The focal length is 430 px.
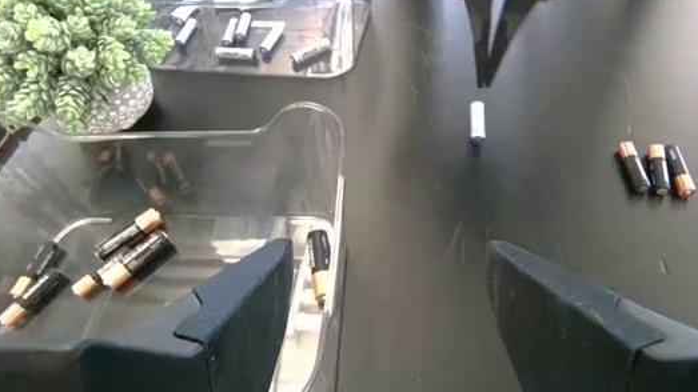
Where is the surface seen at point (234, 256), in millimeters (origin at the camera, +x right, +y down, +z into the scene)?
(-83, 44, 313)

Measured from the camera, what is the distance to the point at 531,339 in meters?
0.08

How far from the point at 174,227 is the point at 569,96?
350 mm

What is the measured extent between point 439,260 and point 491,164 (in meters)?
0.10

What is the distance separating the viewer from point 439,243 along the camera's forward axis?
0.30 metres

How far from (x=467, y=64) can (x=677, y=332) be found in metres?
0.39

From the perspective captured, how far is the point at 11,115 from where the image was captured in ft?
0.96

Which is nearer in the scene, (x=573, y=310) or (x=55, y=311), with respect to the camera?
(x=573, y=310)

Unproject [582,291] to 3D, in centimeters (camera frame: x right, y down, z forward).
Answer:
(4.1, 1.7, 7.6)

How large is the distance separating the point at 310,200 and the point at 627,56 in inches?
13.09

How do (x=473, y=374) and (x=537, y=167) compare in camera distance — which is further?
(x=537, y=167)

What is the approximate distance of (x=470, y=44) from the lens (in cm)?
43.4

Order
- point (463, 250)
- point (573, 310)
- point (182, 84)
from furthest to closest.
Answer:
point (182, 84) → point (463, 250) → point (573, 310)

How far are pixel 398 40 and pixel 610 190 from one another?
9.88 inches

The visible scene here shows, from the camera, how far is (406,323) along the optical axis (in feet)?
0.90

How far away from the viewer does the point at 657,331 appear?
0.06 meters

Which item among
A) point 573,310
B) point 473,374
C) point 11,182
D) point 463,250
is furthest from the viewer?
point 11,182

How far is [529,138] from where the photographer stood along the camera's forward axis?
35.3 cm

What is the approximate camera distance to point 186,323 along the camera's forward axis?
64 millimetres

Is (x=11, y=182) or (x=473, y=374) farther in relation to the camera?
(x=11, y=182)

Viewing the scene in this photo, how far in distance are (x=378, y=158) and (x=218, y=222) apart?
0.14 meters

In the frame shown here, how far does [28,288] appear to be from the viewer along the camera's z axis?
306 millimetres

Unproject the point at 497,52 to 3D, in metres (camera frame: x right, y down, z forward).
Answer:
(0.109, -0.106, 0.315)
